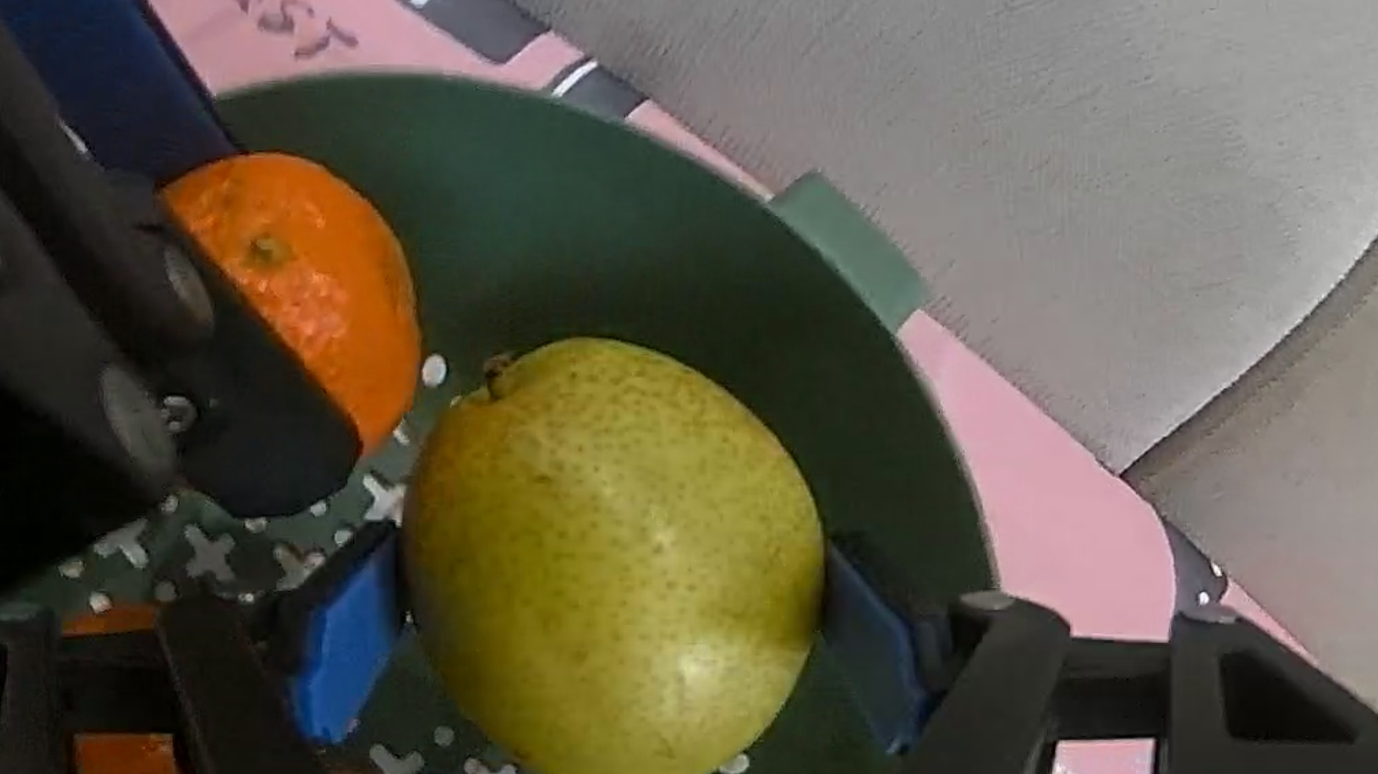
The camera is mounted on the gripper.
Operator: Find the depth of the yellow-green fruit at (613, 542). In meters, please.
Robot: Roughly 0.116 m.
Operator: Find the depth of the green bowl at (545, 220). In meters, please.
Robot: Roughly 0.207 m.
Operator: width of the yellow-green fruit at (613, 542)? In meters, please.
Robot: Roughly 0.056 m.
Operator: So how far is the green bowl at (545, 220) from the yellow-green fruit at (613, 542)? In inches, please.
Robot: Roughly 4.0 in.
